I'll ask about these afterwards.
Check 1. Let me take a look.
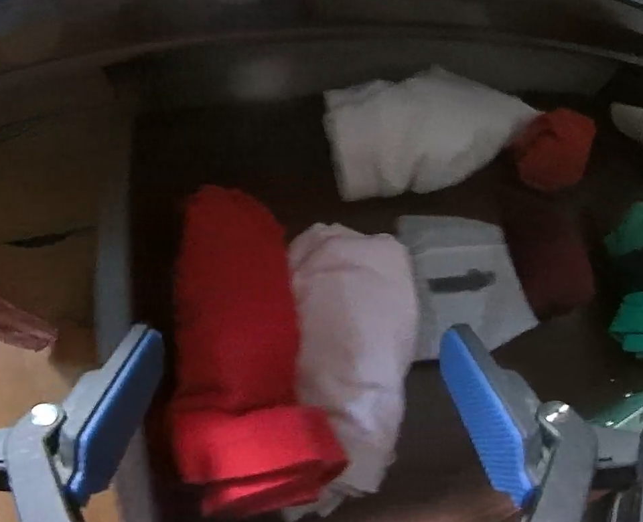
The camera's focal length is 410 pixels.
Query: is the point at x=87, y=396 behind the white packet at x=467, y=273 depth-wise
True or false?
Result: false
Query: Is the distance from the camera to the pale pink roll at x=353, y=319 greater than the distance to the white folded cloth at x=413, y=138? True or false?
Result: false
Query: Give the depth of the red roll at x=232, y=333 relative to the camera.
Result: around 15.0 cm
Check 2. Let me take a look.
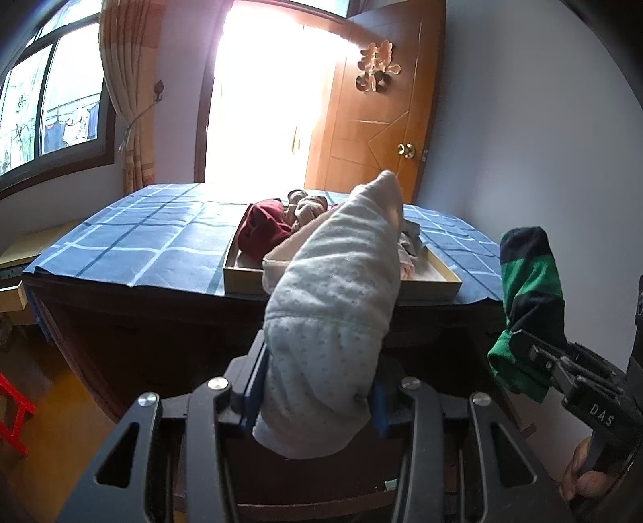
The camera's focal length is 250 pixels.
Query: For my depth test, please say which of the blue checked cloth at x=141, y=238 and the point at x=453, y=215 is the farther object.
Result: the point at x=453, y=215
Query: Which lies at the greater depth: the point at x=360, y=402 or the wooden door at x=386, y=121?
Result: the wooden door at x=386, y=121
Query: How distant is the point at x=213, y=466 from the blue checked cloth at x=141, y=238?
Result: around 41.2 cm
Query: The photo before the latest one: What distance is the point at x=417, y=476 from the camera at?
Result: around 18.3 cm
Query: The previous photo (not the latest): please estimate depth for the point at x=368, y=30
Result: around 16.4 cm
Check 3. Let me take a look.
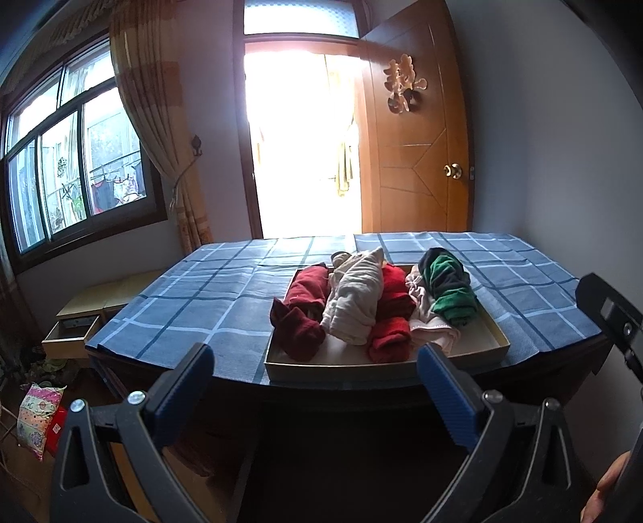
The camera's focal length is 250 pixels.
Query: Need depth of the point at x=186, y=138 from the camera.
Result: around 108.8 cm
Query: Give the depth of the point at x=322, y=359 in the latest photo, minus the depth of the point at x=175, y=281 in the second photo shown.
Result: 4.6 cm
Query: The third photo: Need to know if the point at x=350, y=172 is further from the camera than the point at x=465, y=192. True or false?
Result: true
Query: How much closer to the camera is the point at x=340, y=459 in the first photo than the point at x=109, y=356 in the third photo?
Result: 16.8 cm
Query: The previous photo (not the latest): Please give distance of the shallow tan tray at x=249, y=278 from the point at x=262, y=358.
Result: around 16.9 cm
